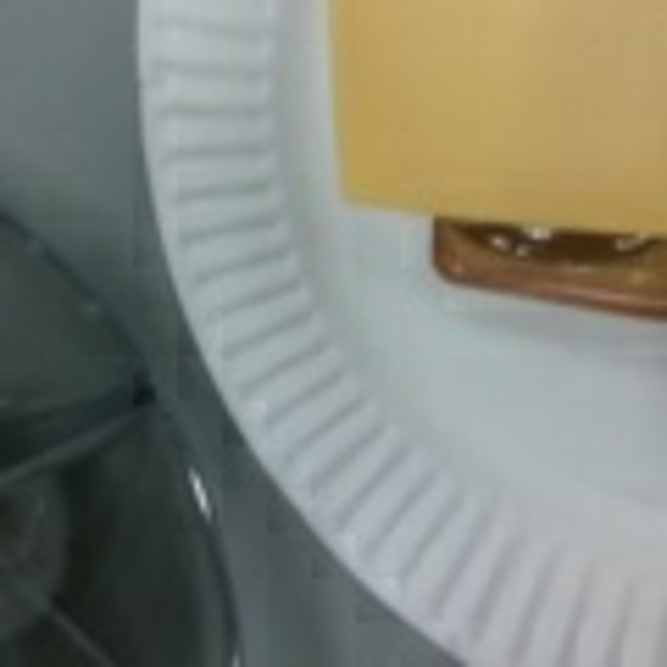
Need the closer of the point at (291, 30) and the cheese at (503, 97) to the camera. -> The cheese at (503, 97).
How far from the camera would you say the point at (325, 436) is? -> 7.3 inches.
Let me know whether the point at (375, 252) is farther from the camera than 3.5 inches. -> Yes.
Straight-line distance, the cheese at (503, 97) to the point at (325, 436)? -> 3.3 inches.
